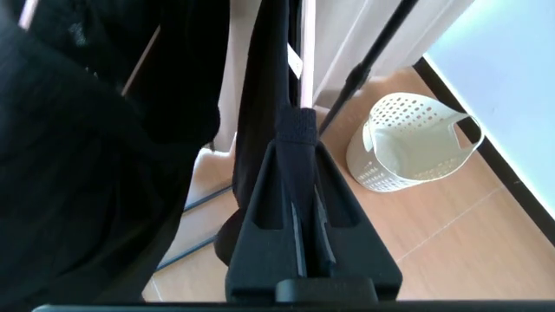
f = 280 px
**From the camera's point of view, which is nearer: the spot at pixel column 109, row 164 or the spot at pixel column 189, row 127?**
the spot at pixel column 109, row 164

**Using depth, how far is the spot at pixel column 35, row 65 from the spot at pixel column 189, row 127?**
14.1 centimetres

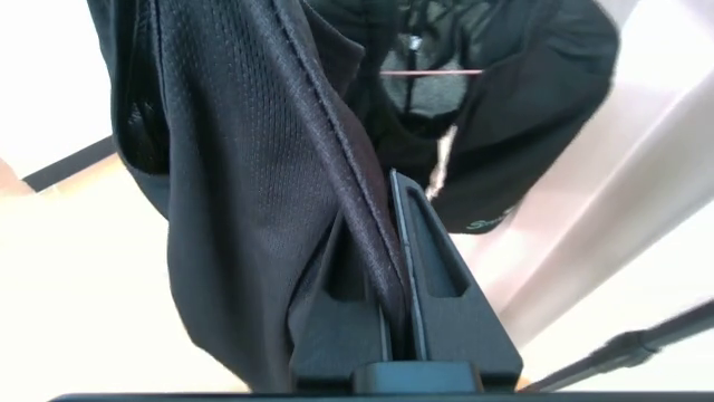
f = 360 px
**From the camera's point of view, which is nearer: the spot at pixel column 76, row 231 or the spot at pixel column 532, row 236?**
the spot at pixel column 532, row 236

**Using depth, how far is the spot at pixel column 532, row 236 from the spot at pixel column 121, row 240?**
130.5 centimetres

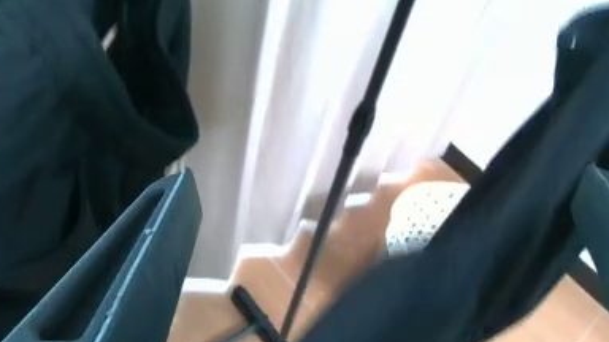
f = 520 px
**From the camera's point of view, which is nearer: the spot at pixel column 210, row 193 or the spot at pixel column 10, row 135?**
the spot at pixel column 10, row 135

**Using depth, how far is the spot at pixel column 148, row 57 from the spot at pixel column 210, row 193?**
64.6 centimetres

